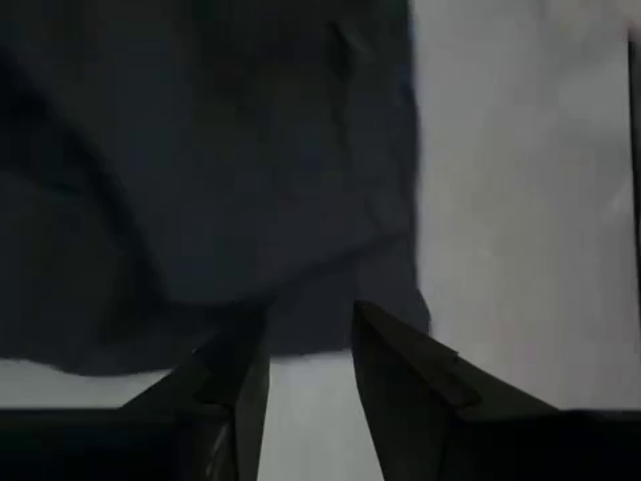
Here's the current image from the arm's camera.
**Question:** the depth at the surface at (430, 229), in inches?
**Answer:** roughly 14.2 in

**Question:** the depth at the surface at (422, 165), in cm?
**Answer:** roughly 36.8 cm

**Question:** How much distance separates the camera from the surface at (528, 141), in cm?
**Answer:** roughly 42.0 cm

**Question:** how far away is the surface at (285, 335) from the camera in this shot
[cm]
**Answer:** roughly 28.9 cm

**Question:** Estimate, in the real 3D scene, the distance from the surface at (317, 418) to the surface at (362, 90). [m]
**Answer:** roughly 0.247 m

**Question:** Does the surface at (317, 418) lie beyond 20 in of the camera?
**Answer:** no

